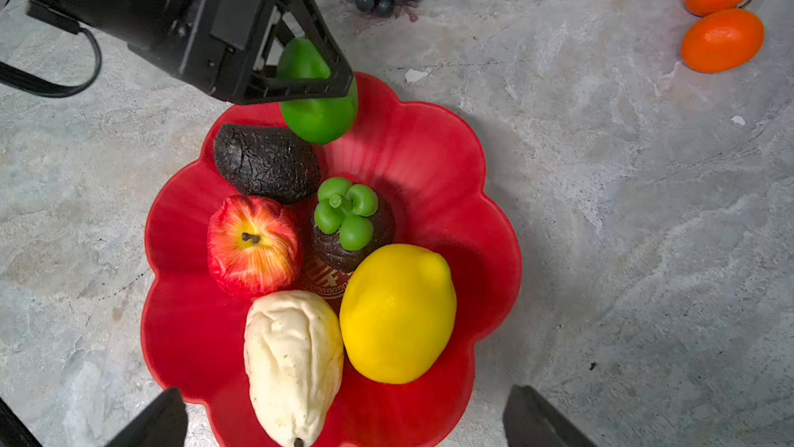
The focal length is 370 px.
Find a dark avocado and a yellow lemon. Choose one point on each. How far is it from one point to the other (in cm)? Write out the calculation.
Dark avocado: at (265, 162), depth ~ 26.2 cm
Yellow lemon: at (400, 295), depth ~ 19.7 cm
Offset in the image plane ~ 11.2 cm
Depth offset = 26.2 - 19.7 = 6.5 cm
Total distance = sqrt(offset in the image plane**2 + depth offset**2) = sqrt(11.2**2 + 6.5**2) = 12.9 cm
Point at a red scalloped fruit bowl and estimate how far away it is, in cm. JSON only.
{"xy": [411, 150], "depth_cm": 28.3}
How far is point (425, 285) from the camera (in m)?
0.197
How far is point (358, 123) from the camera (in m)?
0.298
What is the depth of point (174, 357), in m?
0.236
